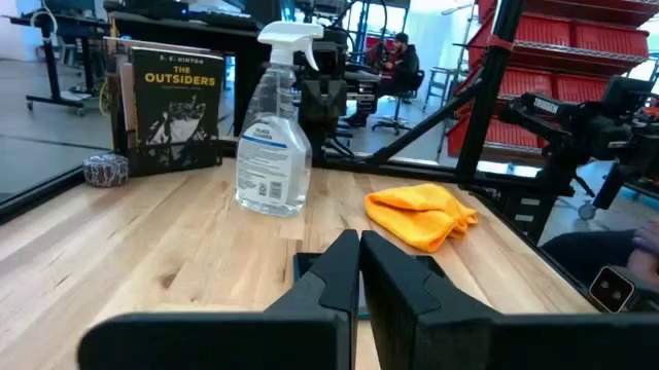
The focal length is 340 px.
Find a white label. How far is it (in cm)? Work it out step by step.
Pixel: (264, 152)
Opposite edges: (264, 124), (264, 202)
Span in the image = 202 − 124 = 78 px
Real span ≈ 11.4 cm
Depth = focal length × real span ÷ span in the image = 340 × 11.4 ÷ 78 = 49.7 cm
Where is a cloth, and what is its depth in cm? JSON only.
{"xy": [419, 212], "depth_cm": 55.2}
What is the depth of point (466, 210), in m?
0.593
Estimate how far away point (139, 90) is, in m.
0.524
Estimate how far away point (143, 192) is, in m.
0.525
